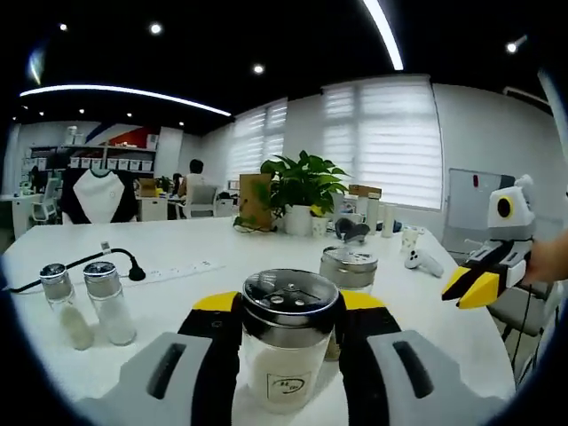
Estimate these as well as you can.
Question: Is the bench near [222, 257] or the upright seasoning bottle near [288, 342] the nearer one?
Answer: The upright seasoning bottle

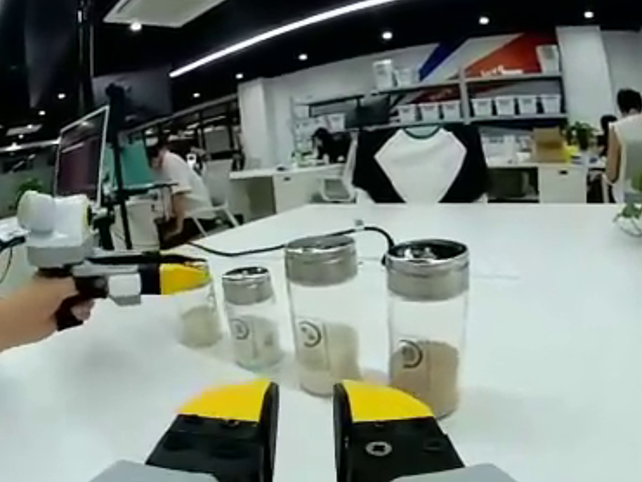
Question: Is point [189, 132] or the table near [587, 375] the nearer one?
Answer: The table near [587, 375]

